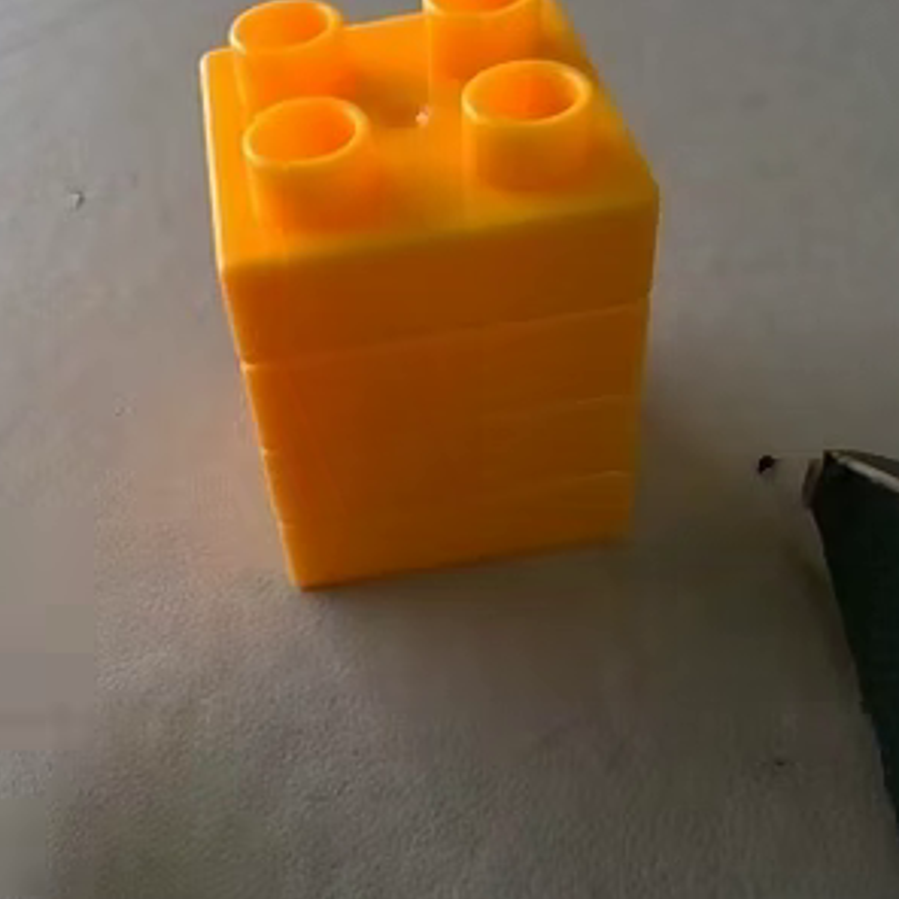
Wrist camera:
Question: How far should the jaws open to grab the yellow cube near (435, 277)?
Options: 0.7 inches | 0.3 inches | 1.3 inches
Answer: 1.3 inches

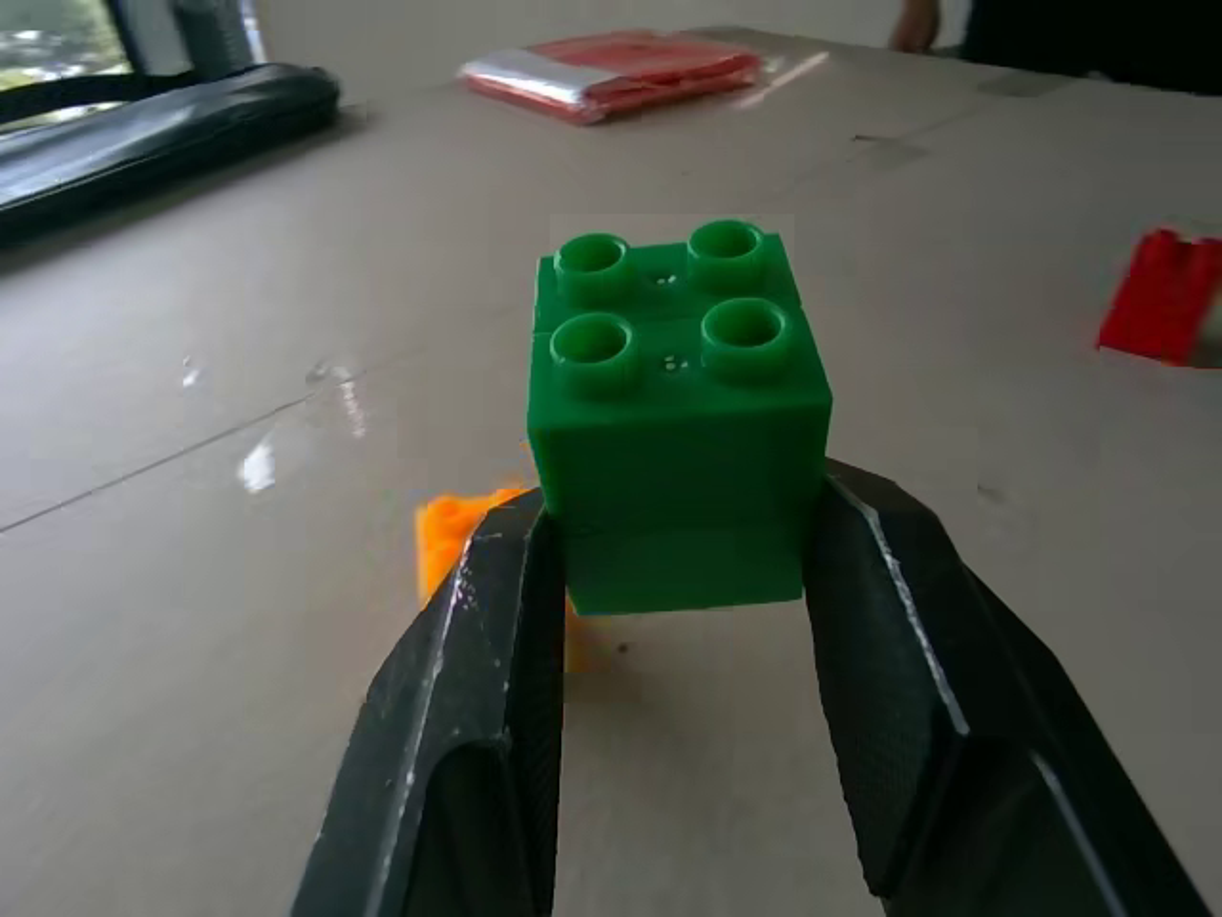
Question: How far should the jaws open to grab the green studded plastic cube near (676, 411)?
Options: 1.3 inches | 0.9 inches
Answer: 1.3 inches

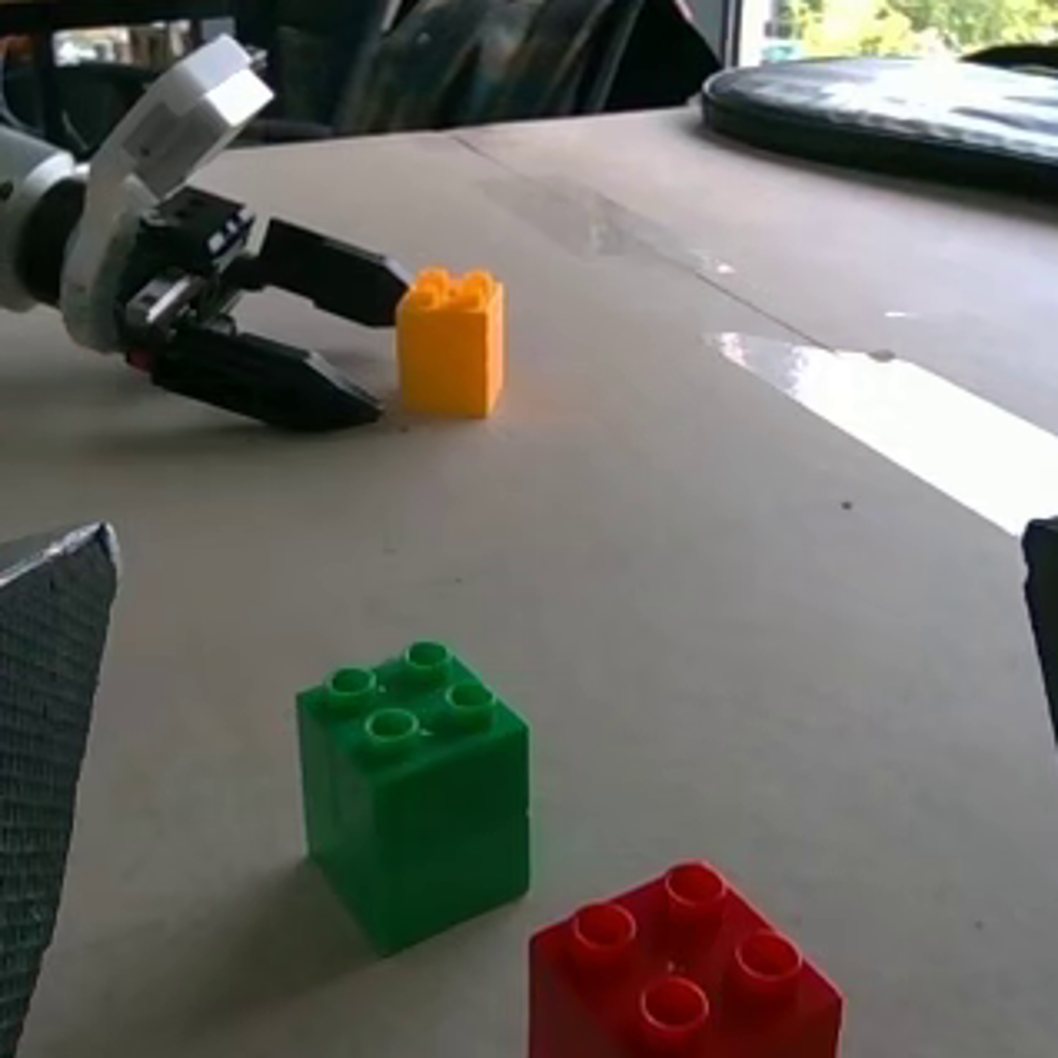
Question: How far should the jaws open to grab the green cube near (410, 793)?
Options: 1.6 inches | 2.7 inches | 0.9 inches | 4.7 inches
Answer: 1.6 inches

